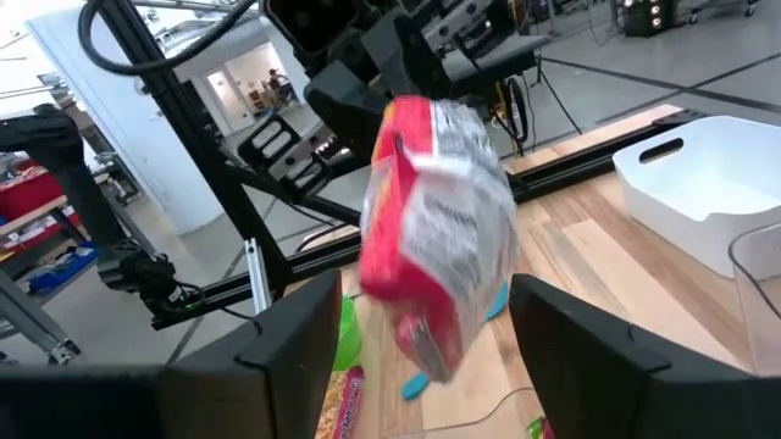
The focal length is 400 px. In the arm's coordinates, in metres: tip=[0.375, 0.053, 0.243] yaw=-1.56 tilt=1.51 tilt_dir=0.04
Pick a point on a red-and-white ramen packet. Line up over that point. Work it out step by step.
Red-and-white ramen packet: pixel (441, 249)
Where the gripper would land: (432, 295)
Error right in the image: about 0.006 m
Error up in the image: about 0.011 m
Image right, in the arm's axes = (cos(yaw), sin(yaw)) = (cos(-1.56), sin(-1.56)) = (0.011, -1.000)
Image up, in the arm's axes = (-sin(yaw), cos(yaw)) = (1.000, 0.011)
Move = error right * image right + error up * image up = 0.006 * (0.011, -1.000) + 0.011 * (1.000, 0.011) = (0.011, -0.006) m
Goal = tip + move = (0.375, 0.053) + (0.011, -0.006) = (0.386, 0.047) m
Distance to move = sqrt(0.011^2 + (-0.006)^2) = 0.013 m
Lined up before moving (within 0.02 m)? 0.013 < 0.02, so yes
